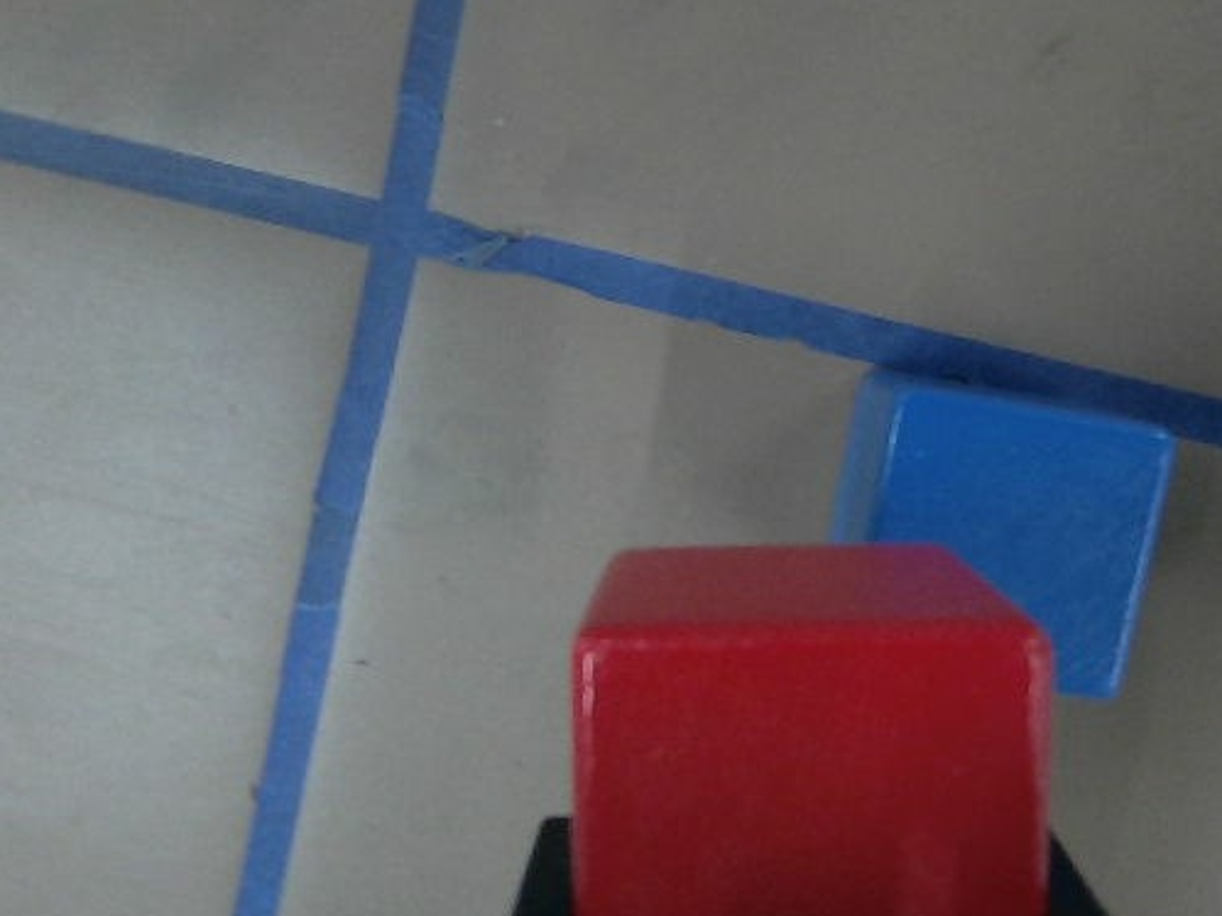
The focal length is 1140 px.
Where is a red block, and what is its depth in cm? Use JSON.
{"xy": [809, 726], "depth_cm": 11.6}
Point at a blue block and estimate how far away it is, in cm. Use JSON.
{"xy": [1044, 493], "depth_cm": 19.8}
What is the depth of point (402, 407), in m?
0.245
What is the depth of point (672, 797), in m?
0.117
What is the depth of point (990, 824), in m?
0.117
